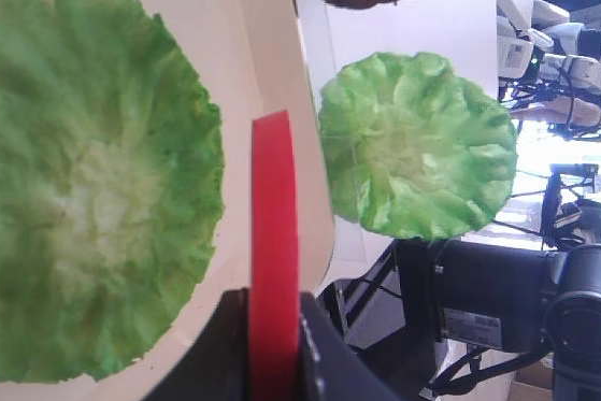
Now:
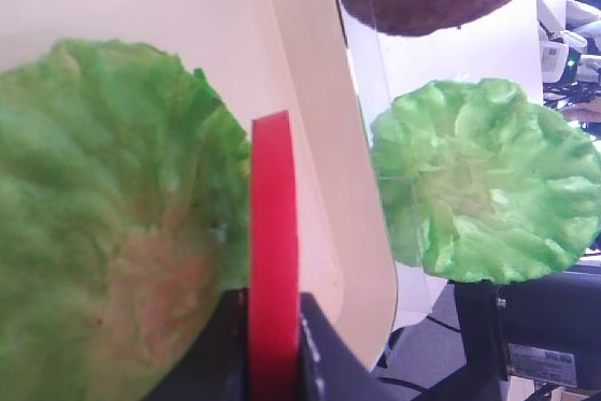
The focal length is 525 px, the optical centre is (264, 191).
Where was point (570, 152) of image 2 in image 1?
[488, 121]
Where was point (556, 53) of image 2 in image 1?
[521, 50]
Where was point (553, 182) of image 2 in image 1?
[474, 148]
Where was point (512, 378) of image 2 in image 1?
[446, 341]
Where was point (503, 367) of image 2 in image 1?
[438, 329]
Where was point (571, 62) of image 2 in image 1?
[534, 60]
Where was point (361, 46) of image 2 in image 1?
[311, 17]
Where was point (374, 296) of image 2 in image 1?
[314, 241]
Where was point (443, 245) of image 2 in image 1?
[381, 204]
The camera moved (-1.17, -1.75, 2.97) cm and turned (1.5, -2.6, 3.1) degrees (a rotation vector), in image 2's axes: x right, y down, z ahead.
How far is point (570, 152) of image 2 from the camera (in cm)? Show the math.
Match in image 1: (488, 121)
Lens distortion: small
With the camera's turn undone = (488, 121) rotated by (-1.5, 2.6, -3.1) degrees = (512, 121)
Parallax in x = 512 - 570 = -58 px
Pixels from centre = 512 - 264 = 248 px
Depth = (focal length × move right - pixels from centre × move ahead) / parallax = (525 × (-1.17) - 248 × 2.97) / (-58) = (-614.25 - 736.56) / (-58) = -1350.81 / (-58) = 23.3 cm
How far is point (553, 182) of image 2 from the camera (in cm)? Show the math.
Match in image 1: (474, 148)
Lens distortion: small
With the camera's turn undone = (474, 148) rotated by (-1.5, 2.6, -3.1) degrees = (499, 149)
Parallax in x = 499 - 553 = -54 px
Pixels from centre = 499 - 264 = 235 px
Depth = (focal length × move right - pixels from centre × move ahead) / parallax = (525 × (-1.17) - 235 × 2.97) / (-54) = (-614.25 - 697.95) / (-54) = -1312.2 / (-54) = 24.3 cm
